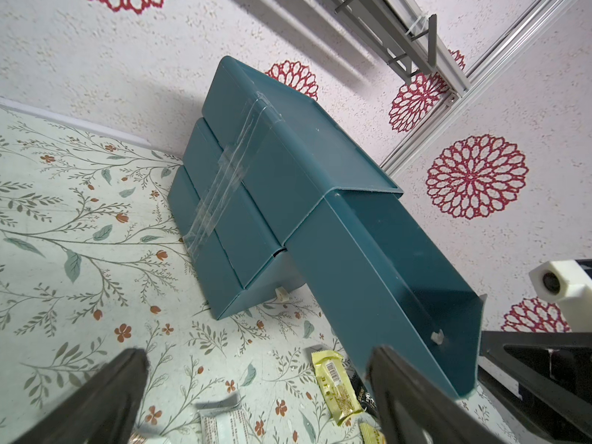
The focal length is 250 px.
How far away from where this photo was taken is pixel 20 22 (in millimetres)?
286

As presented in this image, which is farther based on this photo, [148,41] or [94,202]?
[148,41]

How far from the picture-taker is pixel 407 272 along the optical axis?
34.1 centimetres

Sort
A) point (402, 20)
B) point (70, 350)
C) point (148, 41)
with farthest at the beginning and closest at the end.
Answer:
1. point (402, 20)
2. point (148, 41)
3. point (70, 350)

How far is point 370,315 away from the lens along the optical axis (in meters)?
0.19

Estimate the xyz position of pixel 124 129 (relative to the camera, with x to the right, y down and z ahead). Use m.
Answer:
(-0.326, -0.165, 0.432)

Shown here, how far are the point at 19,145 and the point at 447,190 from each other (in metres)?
0.91

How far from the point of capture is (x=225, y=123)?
271 millimetres

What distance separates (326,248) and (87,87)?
0.46m

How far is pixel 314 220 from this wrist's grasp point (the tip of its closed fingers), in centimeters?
12.9

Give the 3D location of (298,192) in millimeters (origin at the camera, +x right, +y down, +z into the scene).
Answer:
(0, -24, 215)

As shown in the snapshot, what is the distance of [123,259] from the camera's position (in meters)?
0.28

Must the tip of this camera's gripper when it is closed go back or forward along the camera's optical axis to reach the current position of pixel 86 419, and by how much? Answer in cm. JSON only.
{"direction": "back", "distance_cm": 4.2}

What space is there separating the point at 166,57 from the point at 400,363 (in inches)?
19.57

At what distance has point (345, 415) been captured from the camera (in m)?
0.32

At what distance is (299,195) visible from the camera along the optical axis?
214mm

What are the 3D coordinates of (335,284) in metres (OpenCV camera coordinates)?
(0.030, 0.047, 0.204)

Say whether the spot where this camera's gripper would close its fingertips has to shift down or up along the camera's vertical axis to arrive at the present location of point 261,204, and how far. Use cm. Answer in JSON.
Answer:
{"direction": "up", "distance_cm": 6.6}

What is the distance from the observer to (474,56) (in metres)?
0.68

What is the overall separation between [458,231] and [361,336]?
65.1cm

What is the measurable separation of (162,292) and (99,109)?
0.34 m

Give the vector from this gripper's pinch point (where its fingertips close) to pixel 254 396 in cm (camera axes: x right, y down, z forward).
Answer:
(-3.6, 13.7, 18.6)

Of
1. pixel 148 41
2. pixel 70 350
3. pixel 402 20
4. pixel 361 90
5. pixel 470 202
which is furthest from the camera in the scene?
pixel 470 202

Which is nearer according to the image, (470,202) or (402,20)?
(402,20)

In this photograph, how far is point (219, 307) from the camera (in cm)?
29.4

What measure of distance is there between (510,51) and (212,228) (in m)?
0.81

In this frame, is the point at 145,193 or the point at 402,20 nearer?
the point at 145,193
